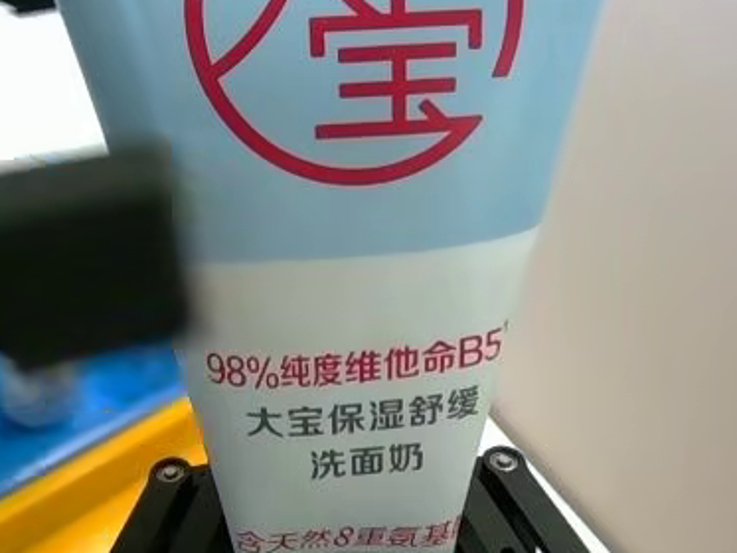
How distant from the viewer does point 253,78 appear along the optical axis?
0.087 m

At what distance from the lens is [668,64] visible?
43.6 centimetres

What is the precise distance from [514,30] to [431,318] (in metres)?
0.038

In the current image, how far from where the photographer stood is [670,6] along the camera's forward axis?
16.75 inches

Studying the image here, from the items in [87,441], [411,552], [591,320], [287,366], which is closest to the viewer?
[287,366]

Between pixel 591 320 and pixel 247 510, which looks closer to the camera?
pixel 247 510

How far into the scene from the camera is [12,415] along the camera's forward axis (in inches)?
17.17

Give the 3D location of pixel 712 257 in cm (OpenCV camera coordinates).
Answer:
(19.5, -1.0, 46.1)

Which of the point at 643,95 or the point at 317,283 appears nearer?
the point at 317,283

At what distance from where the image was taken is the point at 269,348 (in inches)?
4.18

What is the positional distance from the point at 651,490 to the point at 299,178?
1.741 feet

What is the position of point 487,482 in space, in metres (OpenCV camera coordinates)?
(0.023, 0.040, 0.151)

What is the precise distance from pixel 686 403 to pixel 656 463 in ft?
0.190

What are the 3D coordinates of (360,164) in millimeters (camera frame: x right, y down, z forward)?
(-1, -13, 93)

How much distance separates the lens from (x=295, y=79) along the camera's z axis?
87mm

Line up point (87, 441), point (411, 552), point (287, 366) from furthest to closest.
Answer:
point (87, 441) > point (411, 552) > point (287, 366)

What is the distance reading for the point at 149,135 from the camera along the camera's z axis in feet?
0.294

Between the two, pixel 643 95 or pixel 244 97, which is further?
pixel 643 95

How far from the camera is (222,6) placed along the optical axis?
0.272 feet

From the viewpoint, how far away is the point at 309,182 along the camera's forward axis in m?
0.093

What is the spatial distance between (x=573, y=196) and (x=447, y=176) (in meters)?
0.431

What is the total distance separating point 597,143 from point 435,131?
0.416 metres

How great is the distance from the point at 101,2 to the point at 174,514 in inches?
3.77
